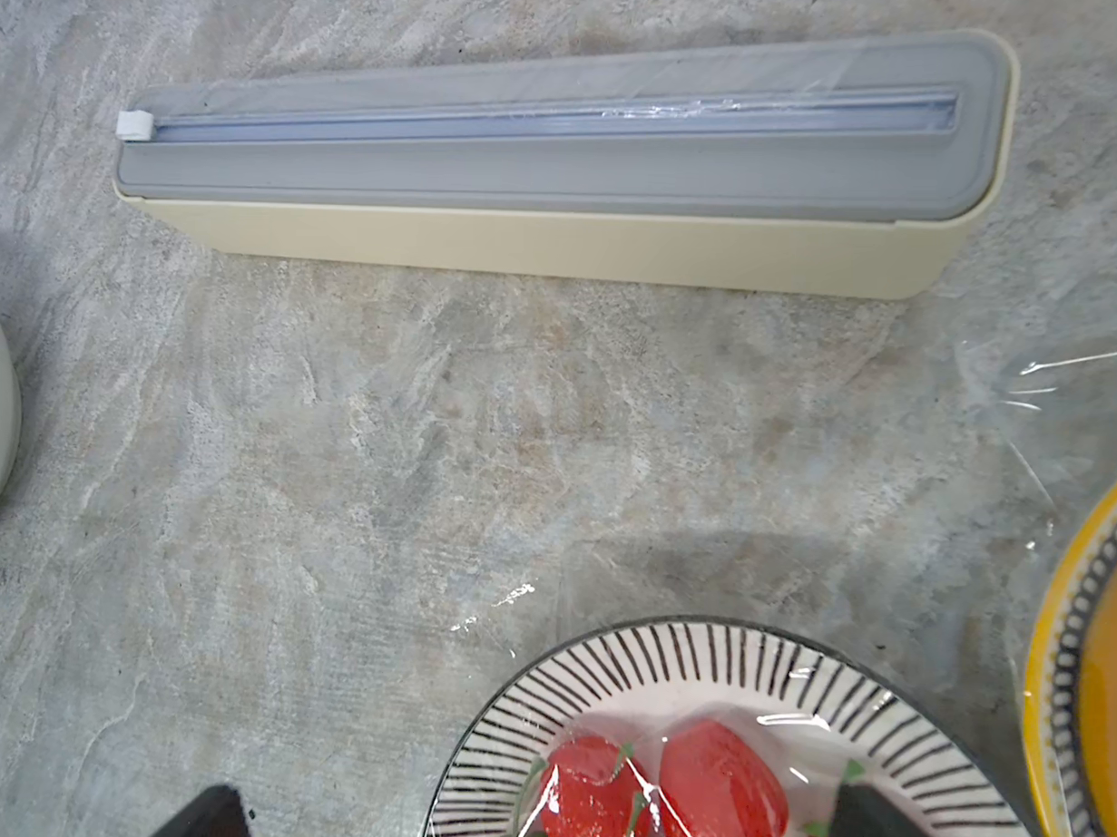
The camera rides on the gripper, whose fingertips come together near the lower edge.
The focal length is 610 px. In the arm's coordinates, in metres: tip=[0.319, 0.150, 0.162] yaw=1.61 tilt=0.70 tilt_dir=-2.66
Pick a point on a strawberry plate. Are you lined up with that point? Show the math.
Strawberry plate: at (622, 671)
Where the gripper would land if lowered vertically: (681, 683)
Offset right in the picture ≈ -0.021 m
Offset up in the picture ≈ 0.004 m
Picture right, in the arm's axes = (cos(yaw), sin(yaw)) = (cos(1.61), sin(1.61)) = (-0.039, 0.999)
Picture up, in the arm's axes = (-sin(yaw), cos(yaw)) = (-0.999, -0.039)
Move = offset right · picture right + offset up · picture up = -0.021 · (-0.039, 0.999) + 0.004 · (-0.999, -0.039) = (-0.003, -0.021) m
Goal = tip + move = (0.319, 0.150) + (-0.003, -0.021) = (0.316, 0.129) m
Distance to move = √((-0.003)² + (-0.021)²) = 0.021 m
Lined up (within 0.02 m)? 0.021 ≥ 0.02, so no
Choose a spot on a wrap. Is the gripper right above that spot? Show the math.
Wrap: at (668, 832)
Where the gripper would land if lowered vertically: (681, 683)
Offset right in the picture ≈ -0.003 m
Offset up in the picture ≈ -0.041 m
Picture right, in the arm's axes = (cos(yaw), sin(yaw)) = (cos(1.61), sin(1.61)) = (-0.039, 0.999)
Picture up, in the arm's axes = (-sin(yaw), cos(yaw)) = (-0.999, -0.039)
Move = offset right · picture right + offset up · picture up = -0.003 · (-0.039, 0.999) + (-0.041) · (-0.999, -0.039) = (0.041, -0.001) m
Goal = tip + move = (0.319, 0.150) + (0.041, -0.001) = (0.360, 0.149) m
Distance to move = √(0.041² + (-0.001)²) = 0.041 m
Lined up (within 0.02 m)? 0.041 ≥ 0.02, so no
